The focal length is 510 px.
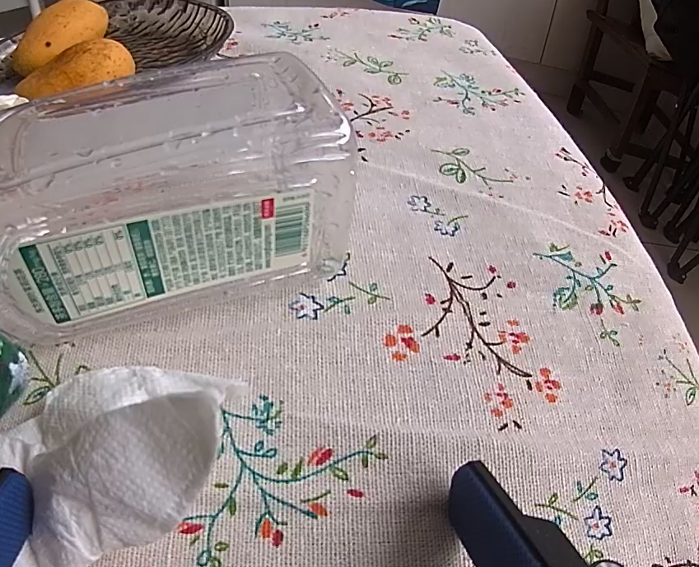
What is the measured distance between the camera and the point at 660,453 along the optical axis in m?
0.12

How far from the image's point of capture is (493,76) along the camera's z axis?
0.27 m

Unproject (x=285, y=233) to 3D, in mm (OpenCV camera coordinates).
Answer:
(-17, -13, 134)

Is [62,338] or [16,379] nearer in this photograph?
[16,379]

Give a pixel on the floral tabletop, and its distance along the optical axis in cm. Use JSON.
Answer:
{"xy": [490, 192], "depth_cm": 19.3}

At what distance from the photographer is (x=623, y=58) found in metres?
1.09

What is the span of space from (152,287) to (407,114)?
5.83 inches

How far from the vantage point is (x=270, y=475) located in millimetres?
113

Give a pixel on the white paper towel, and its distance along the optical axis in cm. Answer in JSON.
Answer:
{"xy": [127, 464], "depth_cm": 8.9}

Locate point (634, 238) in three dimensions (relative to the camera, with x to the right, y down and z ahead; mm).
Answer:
(120, -21, 187)

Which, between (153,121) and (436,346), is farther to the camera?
(436,346)

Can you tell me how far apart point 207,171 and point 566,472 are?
120 millimetres

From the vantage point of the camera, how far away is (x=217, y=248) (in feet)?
0.42

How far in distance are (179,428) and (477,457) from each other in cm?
7.5

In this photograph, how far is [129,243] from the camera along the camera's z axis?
0.371 feet

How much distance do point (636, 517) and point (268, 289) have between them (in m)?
0.13

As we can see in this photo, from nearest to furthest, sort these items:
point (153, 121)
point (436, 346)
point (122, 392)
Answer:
point (122, 392)
point (153, 121)
point (436, 346)

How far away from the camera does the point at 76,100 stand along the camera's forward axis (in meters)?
0.12

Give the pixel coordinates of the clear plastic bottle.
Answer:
(153, 176)

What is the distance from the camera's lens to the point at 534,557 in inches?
2.89
